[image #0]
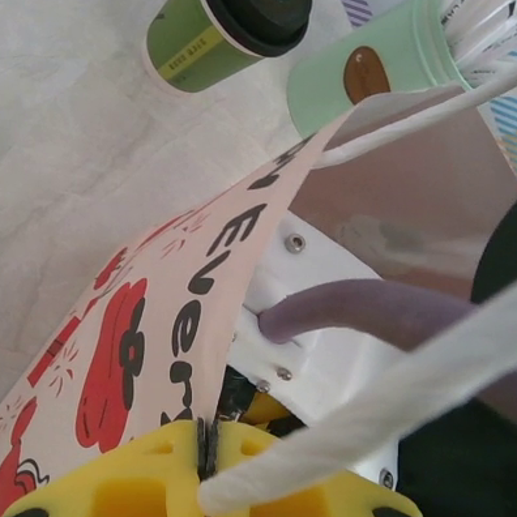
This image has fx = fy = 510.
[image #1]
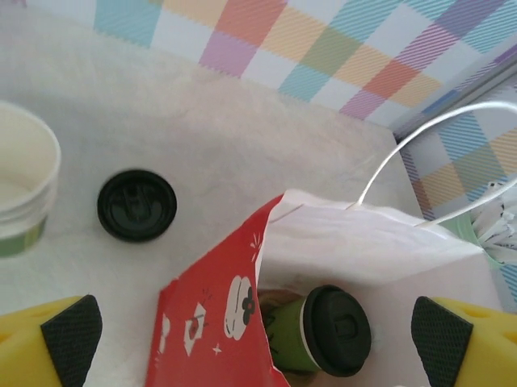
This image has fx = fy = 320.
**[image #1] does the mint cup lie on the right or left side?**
left

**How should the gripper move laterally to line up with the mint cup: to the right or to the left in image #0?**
right

